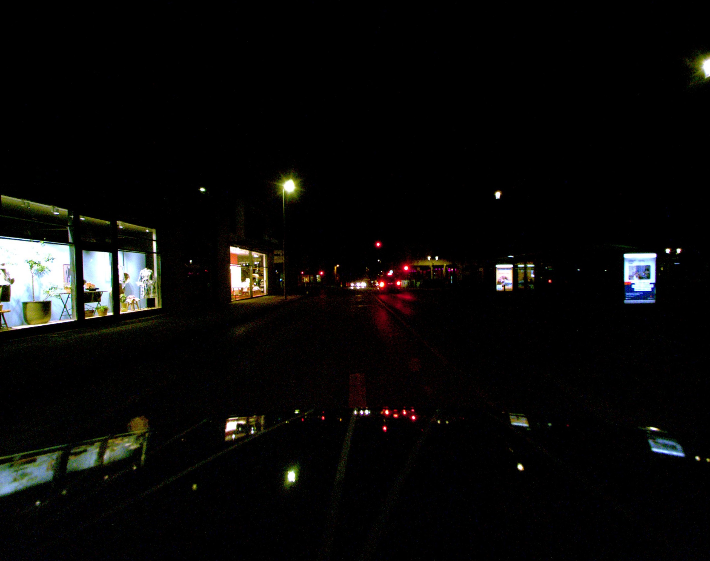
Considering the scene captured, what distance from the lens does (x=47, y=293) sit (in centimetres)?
729

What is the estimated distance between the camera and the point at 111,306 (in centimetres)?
909

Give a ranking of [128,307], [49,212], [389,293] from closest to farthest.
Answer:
[49,212] < [128,307] < [389,293]

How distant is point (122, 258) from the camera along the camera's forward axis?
9548mm

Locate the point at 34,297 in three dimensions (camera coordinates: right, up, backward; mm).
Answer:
(-9033, -400, -6990)

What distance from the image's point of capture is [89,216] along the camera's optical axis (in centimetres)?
765

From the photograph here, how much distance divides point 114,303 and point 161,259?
2.56 metres

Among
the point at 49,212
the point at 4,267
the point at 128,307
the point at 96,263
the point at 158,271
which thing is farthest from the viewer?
the point at 158,271

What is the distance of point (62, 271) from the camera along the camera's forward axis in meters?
7.66

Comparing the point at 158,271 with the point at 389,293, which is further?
the point at 389,293

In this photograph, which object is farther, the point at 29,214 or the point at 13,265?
the point at 29,214

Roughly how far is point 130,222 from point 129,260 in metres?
1.73

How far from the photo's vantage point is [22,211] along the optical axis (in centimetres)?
636

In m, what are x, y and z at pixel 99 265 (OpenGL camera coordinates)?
(-8.95, 0.61, -8.69)

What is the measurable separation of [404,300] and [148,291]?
13731mm

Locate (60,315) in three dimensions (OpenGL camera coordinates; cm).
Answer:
(-900, -99, -758)

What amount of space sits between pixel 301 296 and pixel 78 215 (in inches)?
601

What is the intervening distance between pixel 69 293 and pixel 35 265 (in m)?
1.01

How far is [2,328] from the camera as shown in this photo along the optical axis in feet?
20.9

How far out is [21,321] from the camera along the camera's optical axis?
6731 mm

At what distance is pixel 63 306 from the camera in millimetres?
7676

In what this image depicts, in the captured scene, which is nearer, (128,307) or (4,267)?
(4,267)

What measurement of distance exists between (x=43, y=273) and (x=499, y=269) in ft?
71.0
